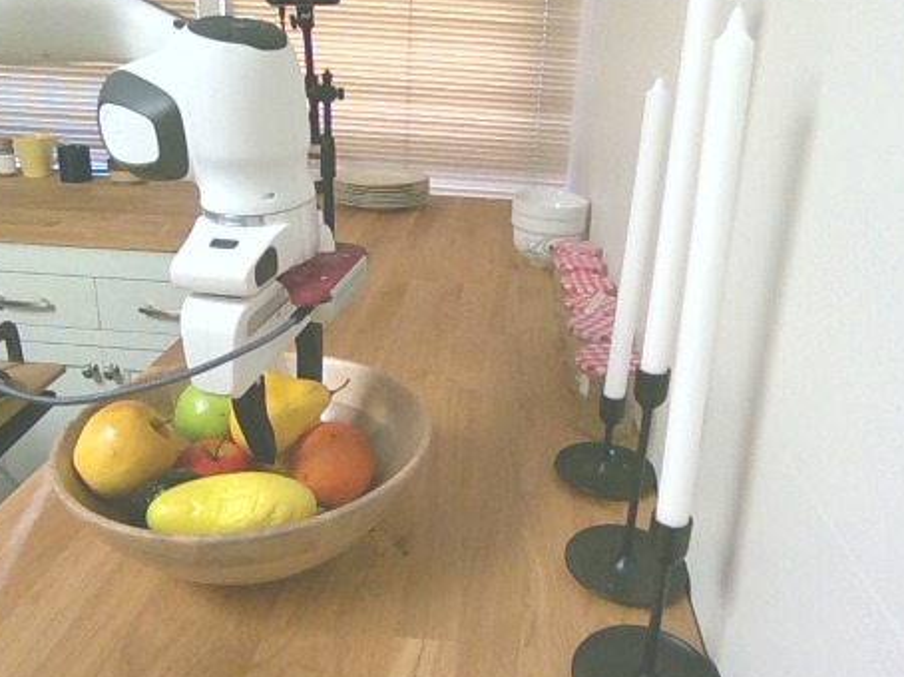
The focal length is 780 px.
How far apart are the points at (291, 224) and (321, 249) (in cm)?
10.9
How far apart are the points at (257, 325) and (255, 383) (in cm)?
5.1
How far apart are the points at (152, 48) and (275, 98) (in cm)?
24.0
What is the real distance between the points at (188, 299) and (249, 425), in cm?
13.2
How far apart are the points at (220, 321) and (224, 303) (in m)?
0.013
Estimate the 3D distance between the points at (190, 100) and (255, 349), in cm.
18.7
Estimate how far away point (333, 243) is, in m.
0.706
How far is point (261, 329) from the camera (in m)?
0.598
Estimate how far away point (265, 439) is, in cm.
64.0
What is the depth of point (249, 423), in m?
0.634
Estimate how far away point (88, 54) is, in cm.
72.0
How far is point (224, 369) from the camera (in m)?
0.558
